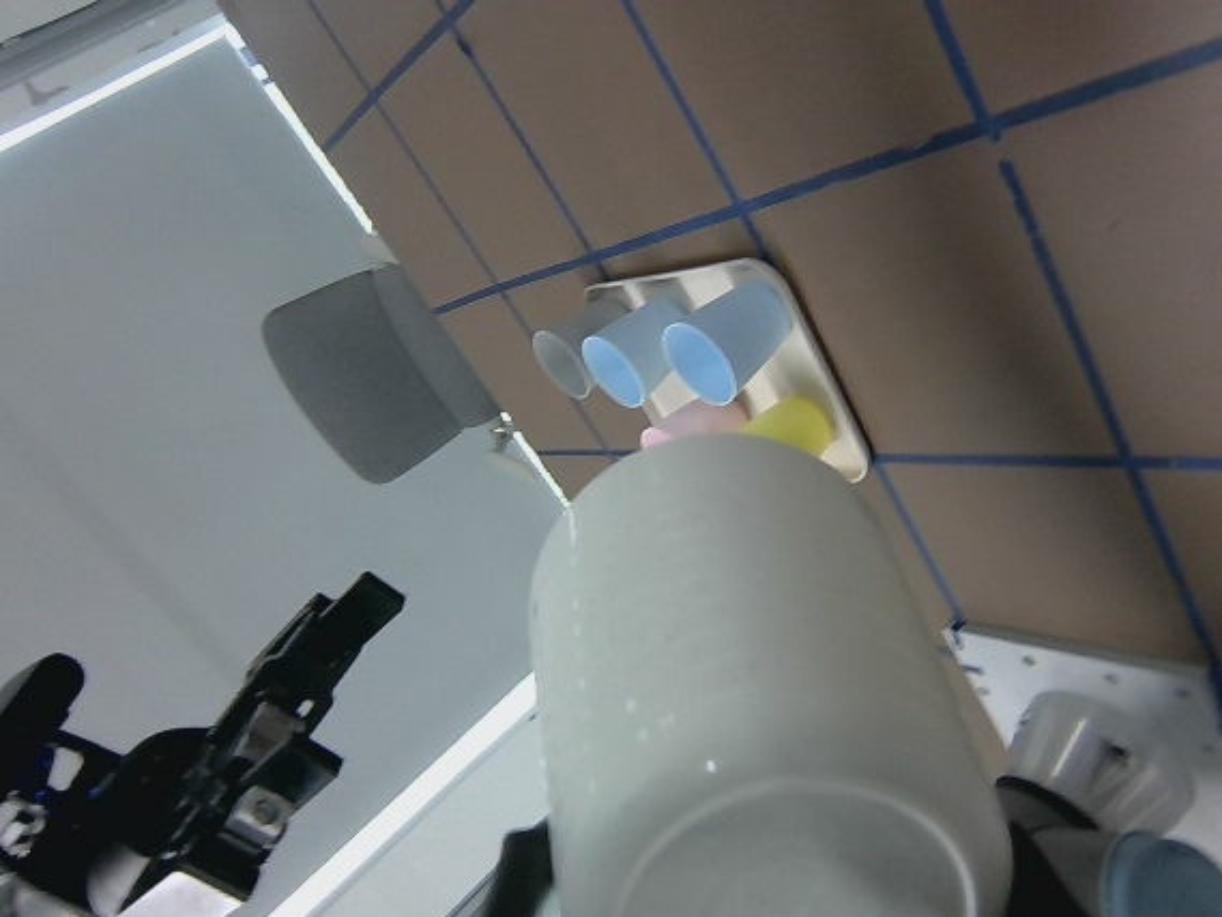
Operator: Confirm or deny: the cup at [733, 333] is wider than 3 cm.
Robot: yep
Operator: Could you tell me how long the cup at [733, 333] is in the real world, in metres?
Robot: 0.103 m
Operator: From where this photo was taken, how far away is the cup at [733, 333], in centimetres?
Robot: 76.4 cm
